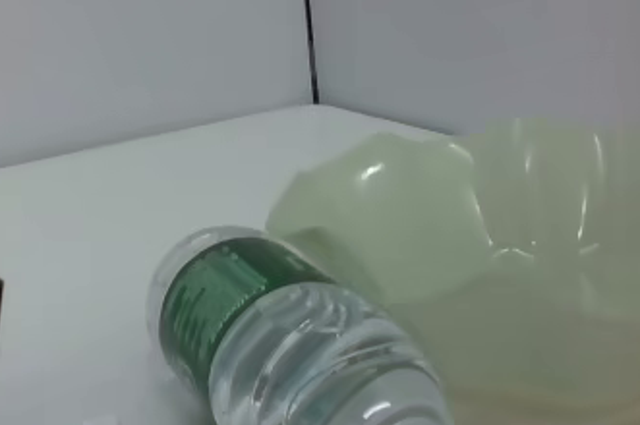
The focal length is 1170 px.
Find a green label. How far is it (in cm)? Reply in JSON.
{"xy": [217, 286], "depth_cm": 36.7}
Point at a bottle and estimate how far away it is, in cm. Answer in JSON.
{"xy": [325, 395], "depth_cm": 31.3}
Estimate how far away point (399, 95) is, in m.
0.811
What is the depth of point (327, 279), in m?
0.369
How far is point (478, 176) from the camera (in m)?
0.514
